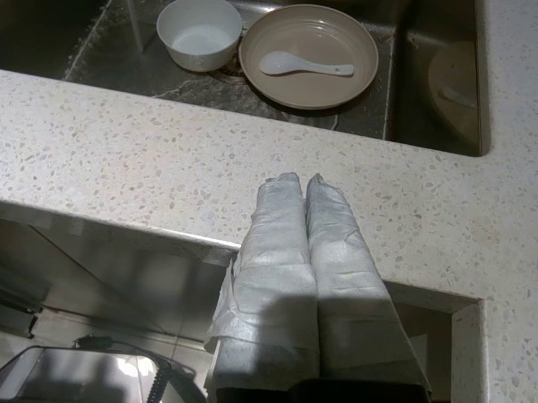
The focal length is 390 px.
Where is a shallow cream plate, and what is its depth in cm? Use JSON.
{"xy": [314, 31], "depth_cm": 55.9}
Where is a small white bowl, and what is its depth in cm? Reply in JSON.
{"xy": [200, 21], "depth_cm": 55.6}
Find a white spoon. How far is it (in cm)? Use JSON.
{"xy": [278, 62], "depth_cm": 53.1}
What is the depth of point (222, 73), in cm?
53.3
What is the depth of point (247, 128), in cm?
23.4
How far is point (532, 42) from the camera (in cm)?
27.8
